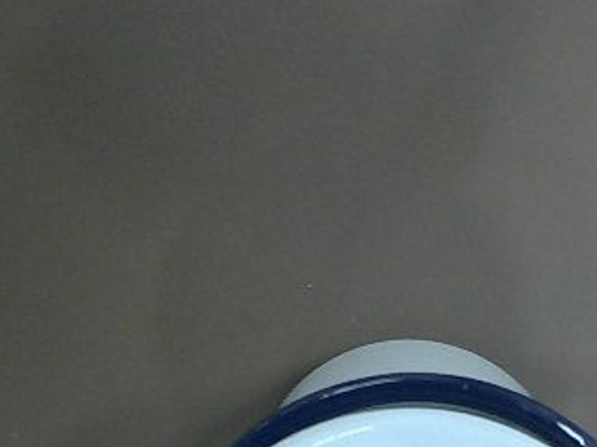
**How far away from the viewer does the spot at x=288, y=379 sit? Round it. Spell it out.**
Twenty-nine centimetres

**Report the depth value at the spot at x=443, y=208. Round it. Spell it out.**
Twenty-nine centimetres

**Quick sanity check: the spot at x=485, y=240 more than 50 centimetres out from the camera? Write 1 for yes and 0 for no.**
0

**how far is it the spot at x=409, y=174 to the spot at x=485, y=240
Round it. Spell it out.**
Three centimetres

